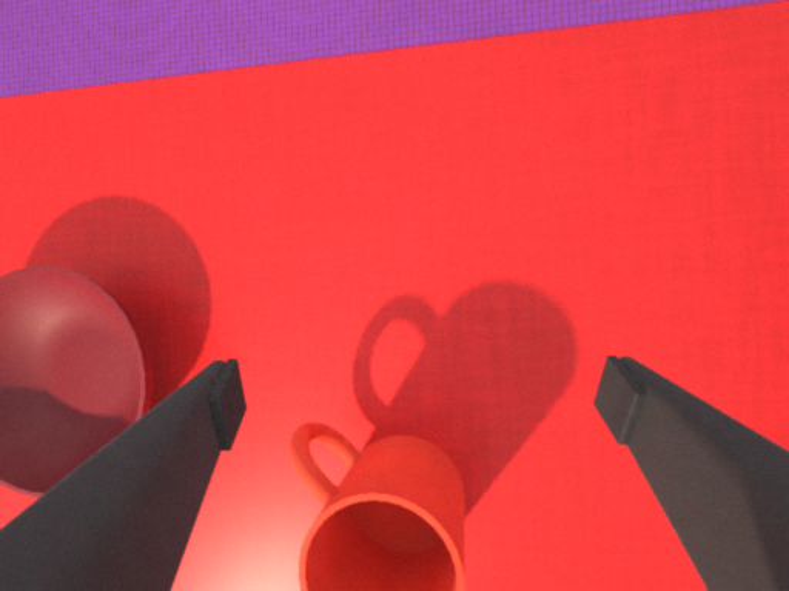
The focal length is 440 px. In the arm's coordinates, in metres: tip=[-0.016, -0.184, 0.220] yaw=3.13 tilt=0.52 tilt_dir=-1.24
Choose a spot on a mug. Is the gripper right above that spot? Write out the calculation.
Mug: pixel (379, 528)
Where the gripper would land: (448, 330)
Error right in the picture ≈ -0.043 m
Error up in the picture ≈ -0.123 m
Picture right, in the arm's axes = (cos(yaw), sin(yaw)) = (cos(3.13), sin(3.13)) = (-1.000, 0.012)
Picture up, in the arm's axes = (-sin(yaw), cos(yaw)) = (-0.012, -1.000)
Move = error right × picture right + error up × picture up = -0.043 × (-1.000, 0.012) + (-0.123) × (-0.012, -1.000) = (0.044, 0.122) m
New position = tip + move = (-0.016, -0.184) + (0.044, 0.122) = (0.028, -0.062) m
Distance to move = √(0.044² + 0.122²) = 0.130 m
Lined up (within 0.02 m)? 0.130 ≥ 0.02, so no
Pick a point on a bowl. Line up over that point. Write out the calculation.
Bowl: pixel (63, 374)
Where the gripper would land: (448, 330)
Error right in the picture ≈ -0.267 m
Error up in the picture ≈ -0.033 m
Picture right, in the arm's axes = (cos(yaw), sin(yaw)) = (cos(3.13), sin(3.13)) = (-1.000, 0.012)
Picture up, in the arm's axes = (-sin(yaw), cos(yaw)) = (-0.012, -1.000)
Move = error right × picture right + error up × picture up = -0.267 × (-1.000, 0.012) + (-0.033) × (-0.012, -1.000) = (0.267, 0.030) m
New position = tip + move = (-0.016, -0.184) + (0.267, 0.030) = (0.251, -0.154) m
Distance to move = √(0.267² + 0.030²) = 0.269 m
Already lined up (within 0.02 m)? 0.269 ≥ 0.02, so no
